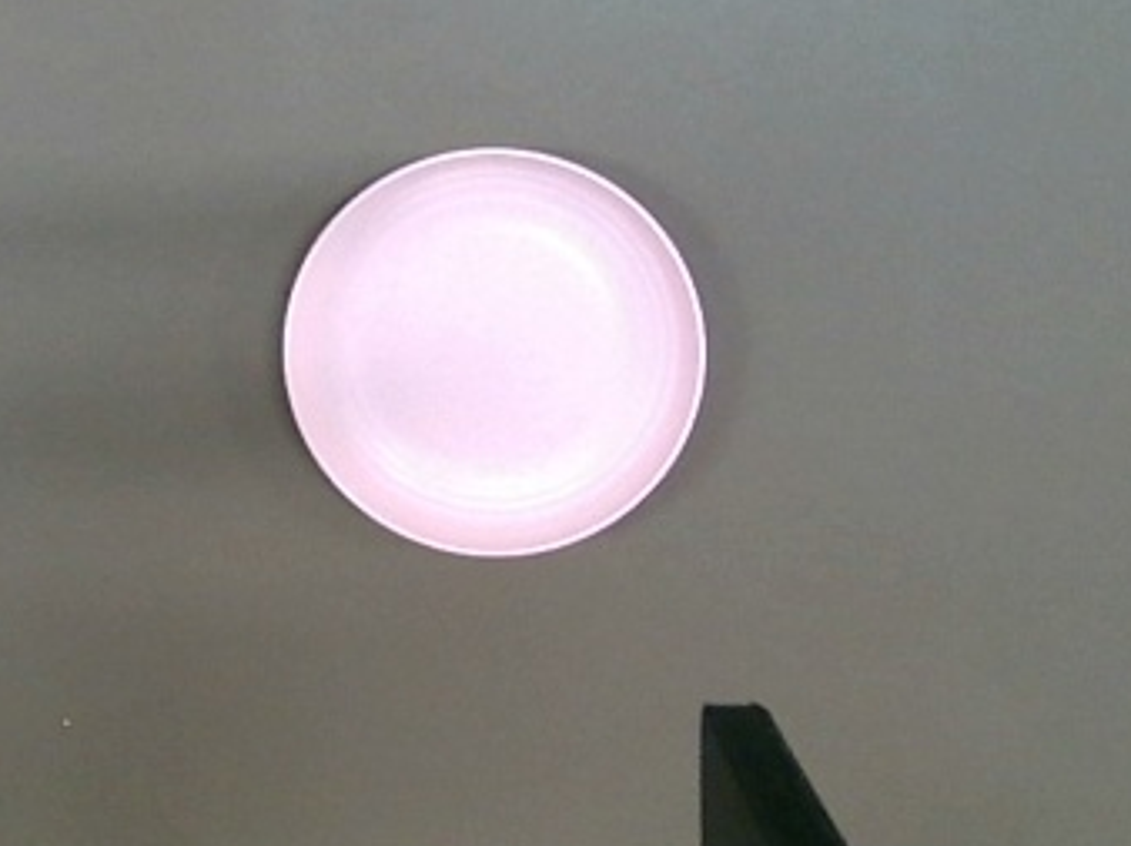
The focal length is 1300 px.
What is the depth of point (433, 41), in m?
0.60
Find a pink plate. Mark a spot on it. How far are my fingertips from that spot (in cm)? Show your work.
Where the fingertips would meet: at (321, 733), depth ≈ 16.4 cm
Pink plate: at (493, 349), depth ≈ 61.6 cm
Ahead = object depth − fingertip depth = 61.6 − 16.4 = 45.2 cm
Right of the fingertips ≈ 5.2 cm
Down from the fingertips ≈ -1.9 cm
Distance = √(ahead² + right² + down²) = √(45.2² + 5.2² + (-1.9)²) = 45.5 cm
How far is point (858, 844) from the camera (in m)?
0.66
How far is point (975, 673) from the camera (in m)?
0.64
